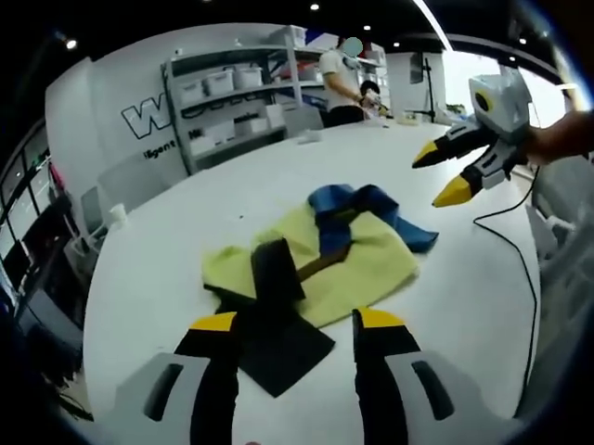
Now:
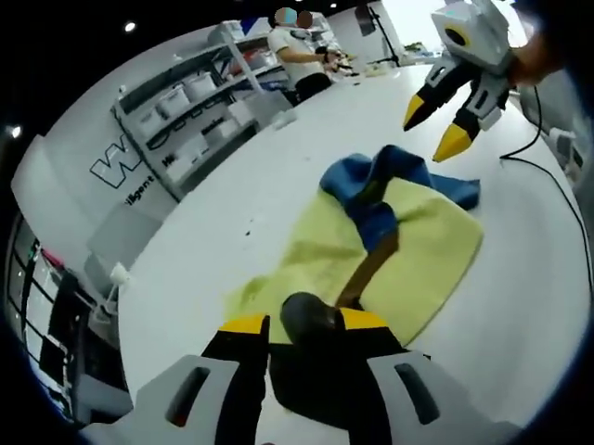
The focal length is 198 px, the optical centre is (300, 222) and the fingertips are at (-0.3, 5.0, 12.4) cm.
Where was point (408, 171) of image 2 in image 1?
[381, 209]
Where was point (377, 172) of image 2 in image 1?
[353, 202]
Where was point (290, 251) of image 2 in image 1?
[265, 236]
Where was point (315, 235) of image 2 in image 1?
[288, 230]
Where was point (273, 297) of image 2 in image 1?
[242, 262]
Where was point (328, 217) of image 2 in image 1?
[302, 221]
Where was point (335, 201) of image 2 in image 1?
[312, 212]
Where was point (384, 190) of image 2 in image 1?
[355, 217]
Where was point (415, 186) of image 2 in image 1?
[379, 221]
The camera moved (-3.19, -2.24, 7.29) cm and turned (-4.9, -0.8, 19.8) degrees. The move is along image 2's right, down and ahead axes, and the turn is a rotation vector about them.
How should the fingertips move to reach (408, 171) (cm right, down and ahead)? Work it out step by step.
In image 1: (381, 209)
Lens distortion: too large to triangulate
Depth by eye ≈ 26.3 cm
Right of the camera ≈ 16.6 cm
Down from the camera ≈ -7.8 cm
From the fingertips = (right, down, depth) - fingertips = (16.6, -7.8, 26.3) - (-0.3, 5.0, 12.4) = (16.9, -12.8, 13.9) cm
Between the fingers? no
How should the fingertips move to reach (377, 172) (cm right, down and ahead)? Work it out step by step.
In image 1: (353, 202)
Lens distortion: too large to triangulate
Depth by eye ≈ 27.1 cm
Right of the camera ≈ 11.4 cm
Down from the camera ≈ -7.3 cm
From the fingertips = (right, down, depth) - fingertips = (11.4, -7.3, 27.1) - (-0.3, 5.0, 12.4) = (11.7, -12.3, 14.7) cm
Between the fingers? no
